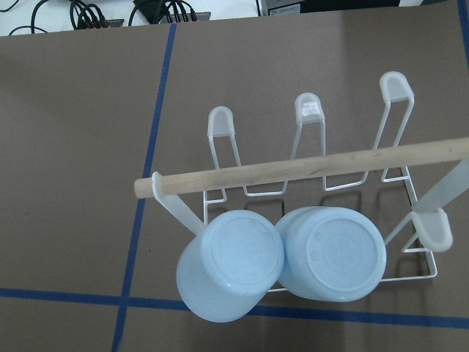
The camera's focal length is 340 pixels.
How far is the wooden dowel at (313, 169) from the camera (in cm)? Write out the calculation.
True span: about 1.3 cm
Opposite edges: (312, 157), (315, 177)
Apparent span = sqrt((315 - 312)^2 + (177 - 157)^2) = 20 px
Distance = focal length * true span / apparent span = 340 * 1.3 / 20 = 22.1 cm
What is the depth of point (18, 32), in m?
0.713
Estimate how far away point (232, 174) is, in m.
0.220
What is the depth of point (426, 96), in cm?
40.9
